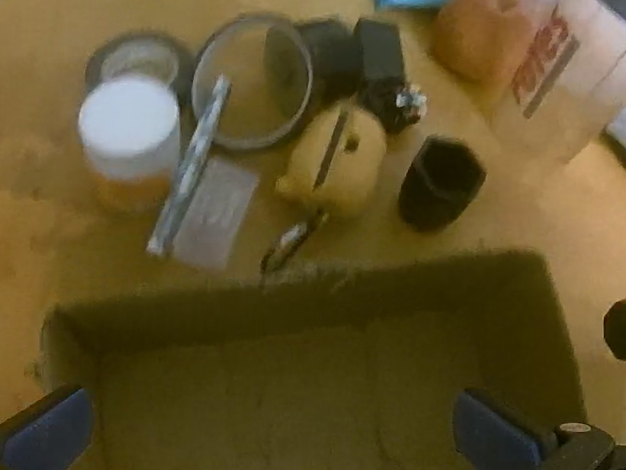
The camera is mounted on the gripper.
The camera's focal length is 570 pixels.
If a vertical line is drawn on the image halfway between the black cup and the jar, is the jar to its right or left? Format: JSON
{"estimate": "left"}
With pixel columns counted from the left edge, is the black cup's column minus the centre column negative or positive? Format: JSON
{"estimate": "positive"}
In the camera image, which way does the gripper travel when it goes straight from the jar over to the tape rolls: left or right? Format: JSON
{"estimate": "right"}
